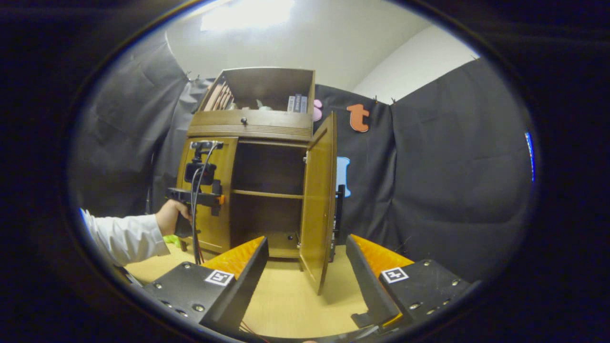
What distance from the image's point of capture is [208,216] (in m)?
0.476

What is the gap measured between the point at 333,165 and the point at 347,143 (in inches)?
31.29

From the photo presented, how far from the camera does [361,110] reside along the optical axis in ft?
3.560

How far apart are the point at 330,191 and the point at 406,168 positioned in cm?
88.7

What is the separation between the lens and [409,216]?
2.607ft

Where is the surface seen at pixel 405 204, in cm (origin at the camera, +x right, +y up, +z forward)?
(66.7, -22.5, 85.3)

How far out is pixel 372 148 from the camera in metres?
1.012

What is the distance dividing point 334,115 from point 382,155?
84.0cm

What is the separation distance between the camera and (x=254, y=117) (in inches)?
21.97

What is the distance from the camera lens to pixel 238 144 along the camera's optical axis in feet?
1.859

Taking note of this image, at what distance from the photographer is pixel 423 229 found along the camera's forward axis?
0.671m

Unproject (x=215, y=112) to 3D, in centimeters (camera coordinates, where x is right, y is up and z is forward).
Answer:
(-39.7, 31.0, 52.9)

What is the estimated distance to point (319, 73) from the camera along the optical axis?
1.799m

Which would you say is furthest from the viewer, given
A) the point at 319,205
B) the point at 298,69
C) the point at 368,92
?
the point at 368,92

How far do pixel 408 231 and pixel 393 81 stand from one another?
5.370ft

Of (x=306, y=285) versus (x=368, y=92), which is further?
(x=368, y=92)

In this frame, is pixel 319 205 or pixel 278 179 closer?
pixel 319 205

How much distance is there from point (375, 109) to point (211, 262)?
1415mm

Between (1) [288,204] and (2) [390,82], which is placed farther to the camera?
(2) [390,82]

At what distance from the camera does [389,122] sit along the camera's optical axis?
1.065m

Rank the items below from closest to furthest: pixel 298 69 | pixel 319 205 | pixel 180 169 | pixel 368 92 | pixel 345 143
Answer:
pixel 319 205 < pixel 180 169 < pixel 298 69 < pixel 345 143 < pixel 368 92

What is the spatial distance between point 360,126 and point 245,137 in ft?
2.786

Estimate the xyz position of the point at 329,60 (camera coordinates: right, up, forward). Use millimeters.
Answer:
(320, 1806, 1535)
